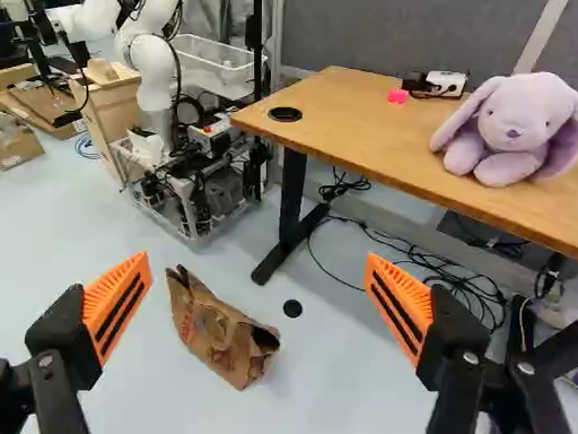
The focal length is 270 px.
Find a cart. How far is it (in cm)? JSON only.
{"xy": [189, 196], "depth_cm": 99.1}
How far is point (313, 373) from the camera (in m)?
0.866
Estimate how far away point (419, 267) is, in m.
1.176
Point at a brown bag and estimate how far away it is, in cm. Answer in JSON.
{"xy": [218, 331], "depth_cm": 76.0}
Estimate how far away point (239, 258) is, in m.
1.205
